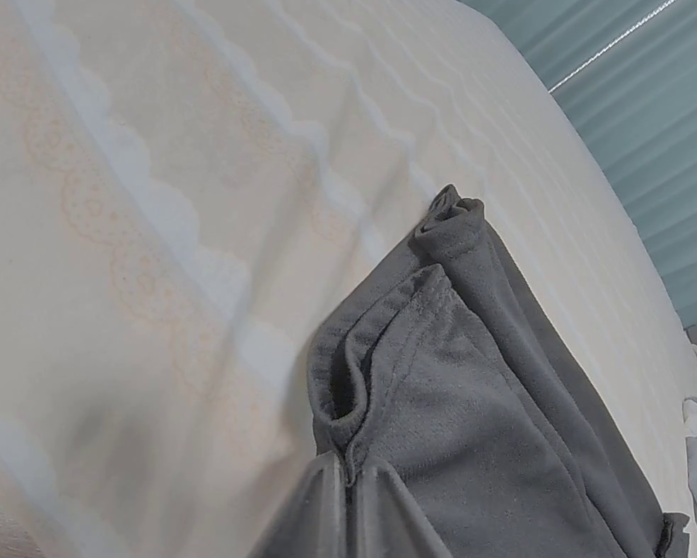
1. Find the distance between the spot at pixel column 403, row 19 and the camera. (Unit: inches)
Approx. 14.9 in.
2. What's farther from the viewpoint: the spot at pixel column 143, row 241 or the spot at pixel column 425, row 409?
The spot at pixel column 425, row 409.
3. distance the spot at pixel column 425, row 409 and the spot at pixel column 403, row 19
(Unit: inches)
Approx. 17.1 in.
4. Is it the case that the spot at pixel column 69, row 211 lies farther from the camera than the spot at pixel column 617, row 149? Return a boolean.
False
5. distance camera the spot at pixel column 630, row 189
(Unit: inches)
Approx. 51.3 in.
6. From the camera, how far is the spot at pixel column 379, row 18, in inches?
Approx. 12.9 in.
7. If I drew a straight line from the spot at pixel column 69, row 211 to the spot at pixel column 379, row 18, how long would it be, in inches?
Approx. 14.2 in.
